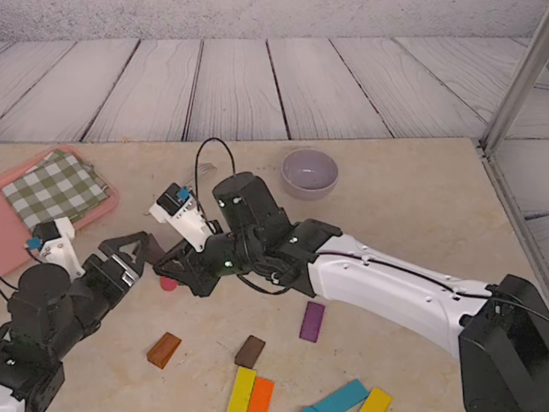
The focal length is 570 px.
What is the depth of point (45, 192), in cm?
113.8
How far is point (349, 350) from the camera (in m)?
0.93
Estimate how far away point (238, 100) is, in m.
1.19
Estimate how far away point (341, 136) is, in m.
1.27
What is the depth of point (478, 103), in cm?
120.1
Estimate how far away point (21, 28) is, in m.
1.06
